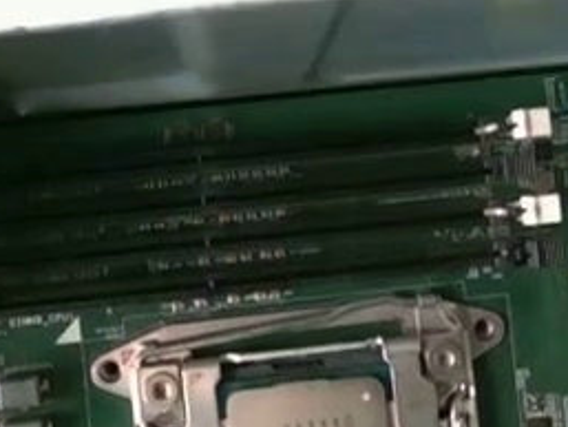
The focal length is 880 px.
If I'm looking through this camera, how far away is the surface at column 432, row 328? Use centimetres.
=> 22.0
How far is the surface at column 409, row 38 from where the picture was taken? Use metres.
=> 0.167
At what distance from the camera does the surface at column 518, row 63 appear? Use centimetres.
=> 21.2
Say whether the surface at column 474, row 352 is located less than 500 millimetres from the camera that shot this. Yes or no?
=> yes
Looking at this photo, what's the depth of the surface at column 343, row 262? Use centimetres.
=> 21.9
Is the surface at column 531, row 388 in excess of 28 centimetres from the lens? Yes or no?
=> no
